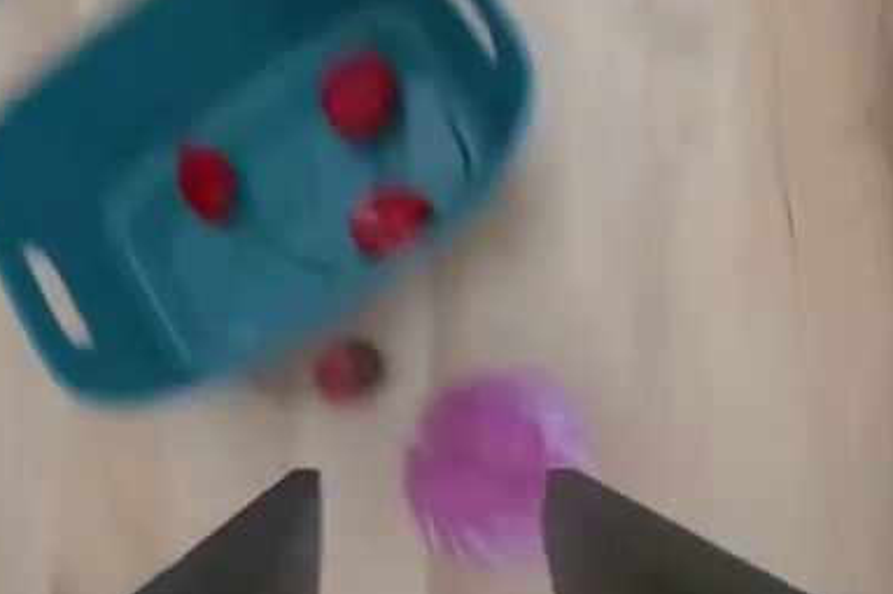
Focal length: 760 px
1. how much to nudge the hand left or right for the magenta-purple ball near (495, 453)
right 2.2 centimeters
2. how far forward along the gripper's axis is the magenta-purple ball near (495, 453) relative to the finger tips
8.3 centimeters
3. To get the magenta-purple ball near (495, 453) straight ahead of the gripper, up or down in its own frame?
down
